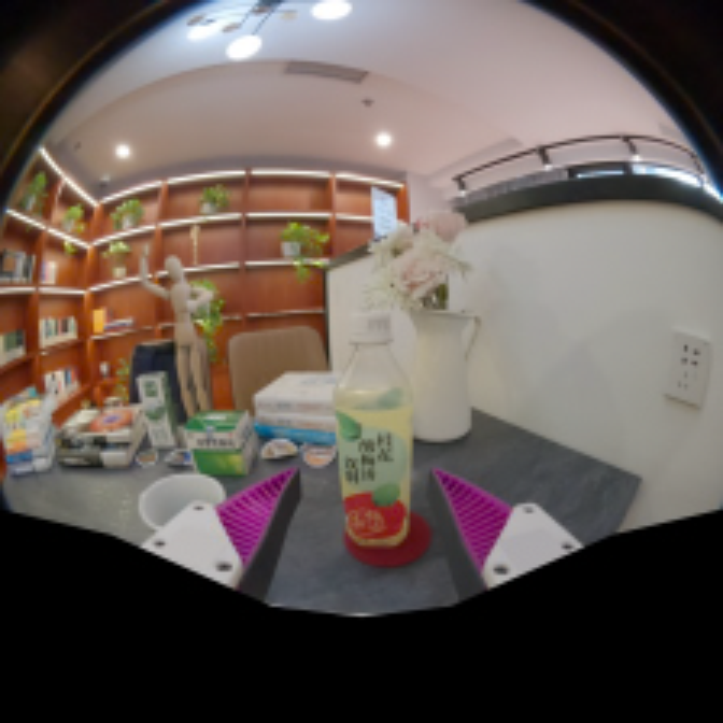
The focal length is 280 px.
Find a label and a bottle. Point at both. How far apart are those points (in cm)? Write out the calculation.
Label: pixel (376, 447), depth ≈ 18.3 cm
Bottle: pixel (372, 401), depth ≈ 18.0 cm
Difference across the image ≈ 3.2 cm
Depth difference = 18.3 − 18.0 = 0.3 cm
Total distance = √(difference across the image² + depth difference²) = √(3.2² + 0.3²) = 3.2 cm
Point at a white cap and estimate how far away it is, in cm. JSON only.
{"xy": [366, 327], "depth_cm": 18.7}
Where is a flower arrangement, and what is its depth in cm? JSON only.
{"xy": [414, 266], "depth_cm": 36.1}
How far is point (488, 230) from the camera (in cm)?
46.4
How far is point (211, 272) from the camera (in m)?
2.033
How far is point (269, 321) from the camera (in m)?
2.308
